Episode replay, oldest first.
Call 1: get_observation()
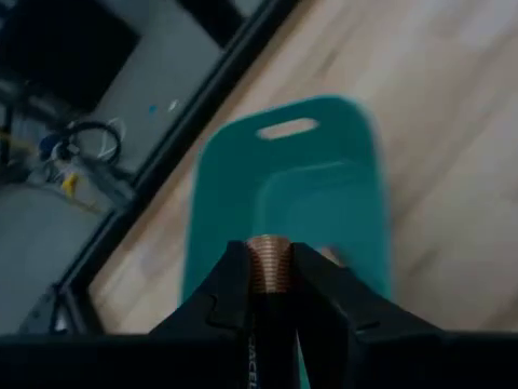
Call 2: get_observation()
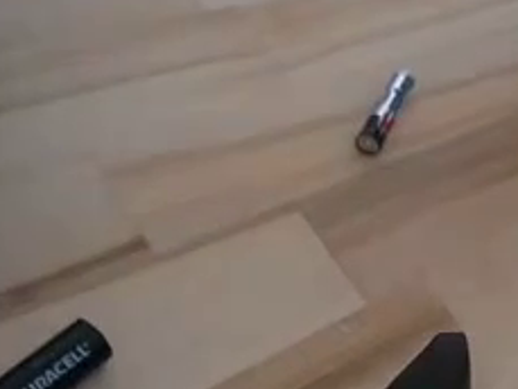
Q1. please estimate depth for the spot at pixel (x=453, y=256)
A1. About 25.9 centimetres from the camera.

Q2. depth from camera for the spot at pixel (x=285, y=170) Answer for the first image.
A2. The depth is 24.1 centimetres.

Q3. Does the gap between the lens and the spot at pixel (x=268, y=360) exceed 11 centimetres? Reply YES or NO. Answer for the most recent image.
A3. YES

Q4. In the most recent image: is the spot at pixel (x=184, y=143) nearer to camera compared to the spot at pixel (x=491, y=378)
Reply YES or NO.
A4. NO

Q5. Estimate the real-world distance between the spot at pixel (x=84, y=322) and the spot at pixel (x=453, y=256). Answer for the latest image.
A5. Approximately 12.5 centimetres.

